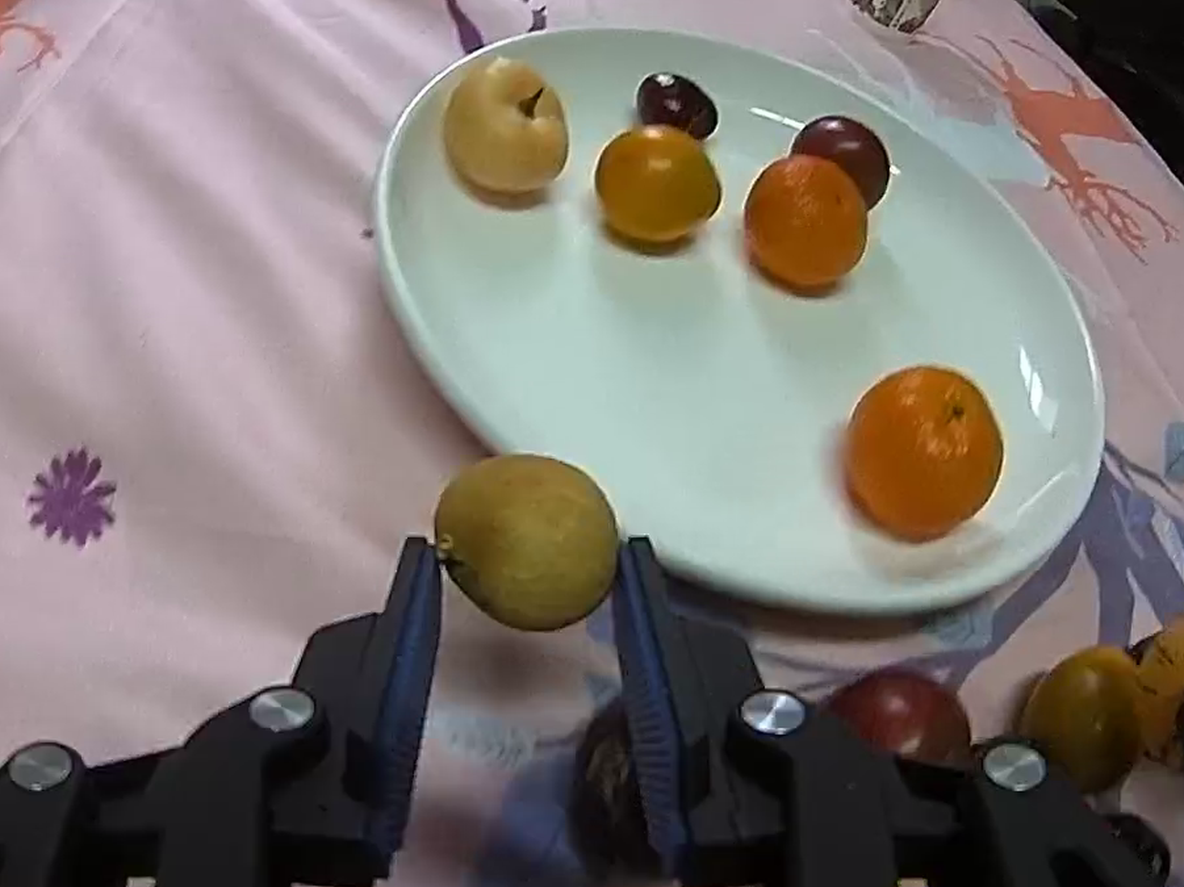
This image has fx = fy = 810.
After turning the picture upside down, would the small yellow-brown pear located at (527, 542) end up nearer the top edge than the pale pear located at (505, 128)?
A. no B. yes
B. yes
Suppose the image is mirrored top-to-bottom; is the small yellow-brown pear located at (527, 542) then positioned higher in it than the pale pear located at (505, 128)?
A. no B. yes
B. yes
